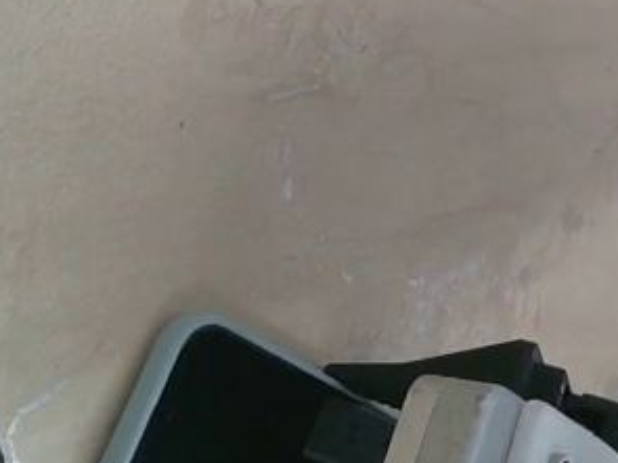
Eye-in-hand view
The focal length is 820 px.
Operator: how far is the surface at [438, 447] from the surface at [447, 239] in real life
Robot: about 175 mm
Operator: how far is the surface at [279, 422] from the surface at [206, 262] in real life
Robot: about 56 mm
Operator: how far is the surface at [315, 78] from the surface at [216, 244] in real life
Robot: about 68 mm
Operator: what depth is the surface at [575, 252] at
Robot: about 431 mm
